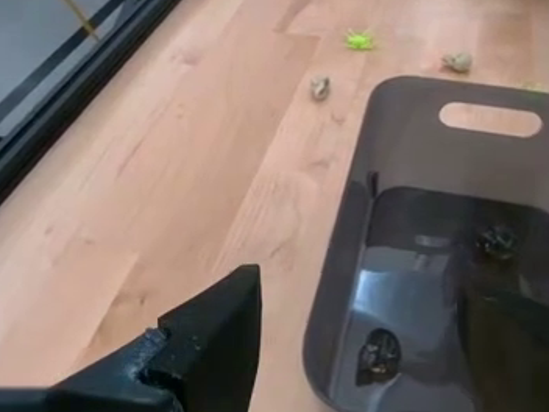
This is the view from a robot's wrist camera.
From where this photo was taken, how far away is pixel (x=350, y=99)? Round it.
~0.41 meters
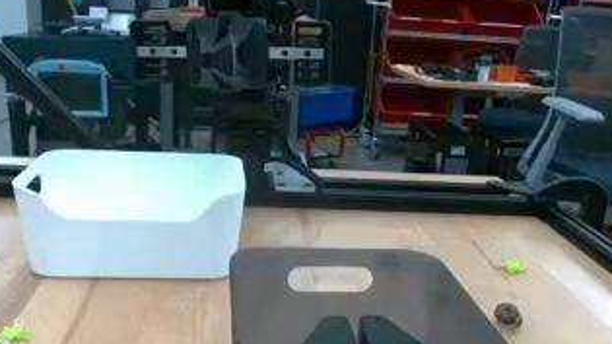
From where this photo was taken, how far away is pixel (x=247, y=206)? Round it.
~0.59 meters
